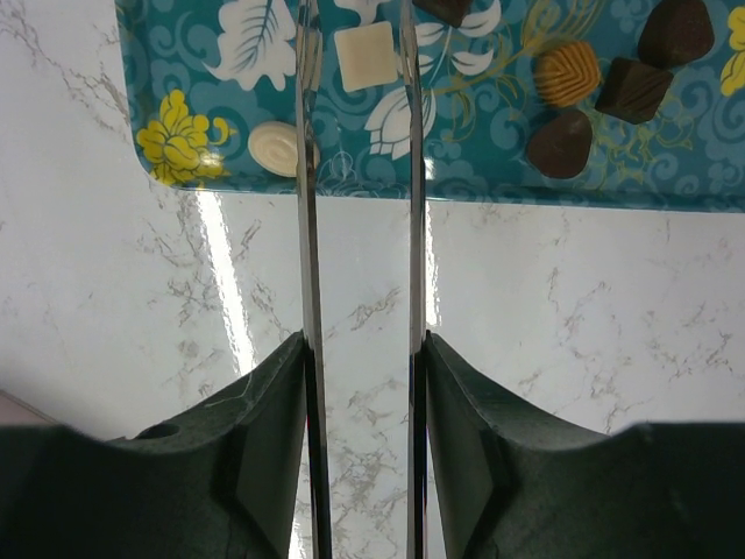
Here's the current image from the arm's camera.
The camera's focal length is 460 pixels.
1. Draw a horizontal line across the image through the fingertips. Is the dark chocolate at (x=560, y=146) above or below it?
Above.
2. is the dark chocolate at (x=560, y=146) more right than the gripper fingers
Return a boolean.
True
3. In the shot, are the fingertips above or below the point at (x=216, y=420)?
Above.
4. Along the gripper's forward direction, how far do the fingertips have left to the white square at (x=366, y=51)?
14 cm.
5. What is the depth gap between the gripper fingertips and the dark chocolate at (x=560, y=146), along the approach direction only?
12 cm.
